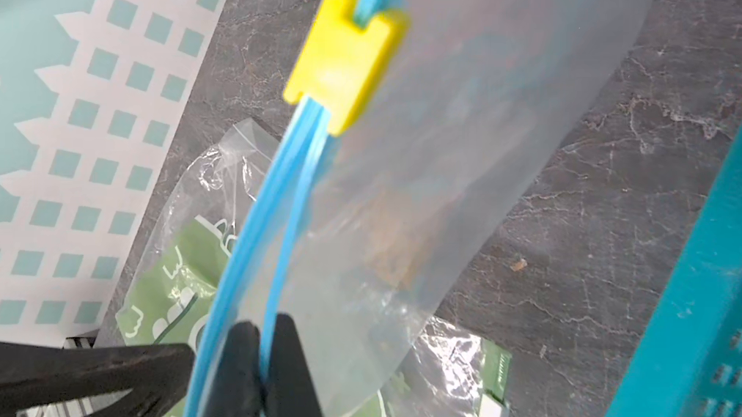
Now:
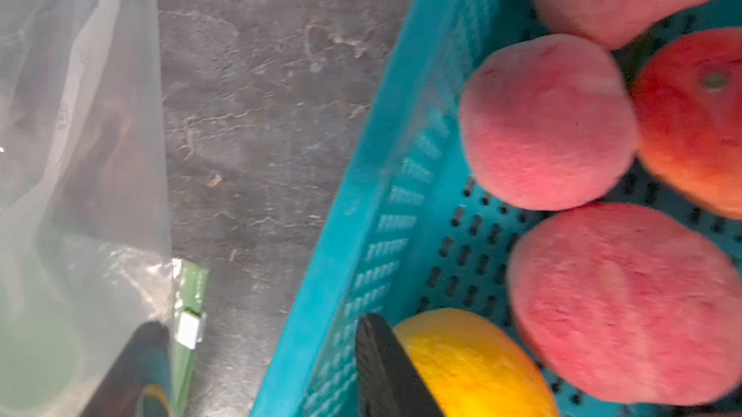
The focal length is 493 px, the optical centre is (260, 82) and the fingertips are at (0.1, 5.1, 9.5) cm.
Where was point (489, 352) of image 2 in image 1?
out of view
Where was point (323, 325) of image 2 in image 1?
out of view
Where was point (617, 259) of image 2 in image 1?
out of view
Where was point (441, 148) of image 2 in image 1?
out of view
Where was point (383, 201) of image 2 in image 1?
[741, 310]
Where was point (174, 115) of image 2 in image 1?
[473, 189]
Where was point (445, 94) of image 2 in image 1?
out of view
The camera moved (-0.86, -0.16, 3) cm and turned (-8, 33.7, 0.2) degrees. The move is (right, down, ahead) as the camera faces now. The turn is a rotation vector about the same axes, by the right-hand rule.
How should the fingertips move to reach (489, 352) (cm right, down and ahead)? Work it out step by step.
Match in image 1: out of view, so can't triangulate
Depth by eye ≈ 18.9 cm
Right of the camera ≈ 8.8 cm
Down from the camera ≈ 9.7 cm
From the fingertips = (right, down, depth) - fingertips = (8.8, 9.7, 18.9) - (0.1, 5.1, 9.5) = (8.7, 4.6, 9.4) cm
Between the fingers? no
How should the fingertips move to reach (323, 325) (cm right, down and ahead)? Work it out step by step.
Match in image 1: out of view, so can't triangulate
Depth by eye ≈ 16.2 cm
Right of the camera ≈ 2.1 cm
Down from the camera ≈ 7.5 cm
From the fingertips = (right, down, depth) - fingertips = (2.1, 7.5, 16.2) - (0.1, 5.1, 9.5) = (2.0, 2.4, 6.7) cm
Between the fingers? no
